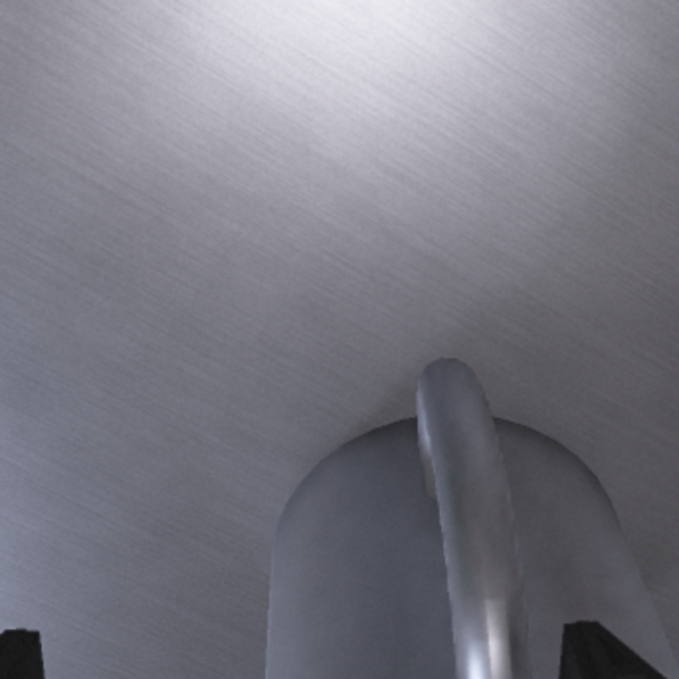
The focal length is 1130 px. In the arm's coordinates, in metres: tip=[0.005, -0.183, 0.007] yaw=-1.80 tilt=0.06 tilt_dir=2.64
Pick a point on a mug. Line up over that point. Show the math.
Mug: at (390, 590)
Where the gripper would land: (305, 344)
Error right in the picture ≈ 0.015 m
Error up in the picture ≈ -0.020 m
Picture right, in the arm's axes = (cos(yaw), sin(yaw)) = (cos(-1.80), sin(-1.80)) = (-0.227, -0.974)
Picture up, in the arm's axes = (-sin(yaw), cos(yaw)) = (0.974, -0.227)
Move = error right × picture right + error up × picture up = 0.015 × (-0.227, -0.974) + (-0.020) × (0.974, -0.227) = (-0.023, -0.010) m
New position = tip + move = (0.005, -0.183) + (-0.023, -0.010) = (-0.018, -0.193) m
Length of the move = √((-0.023)² + (-0.010)²) = 0.025 m
Lined up before the move (within 0.02 m)? 0.025 ≥ 0.02, so no
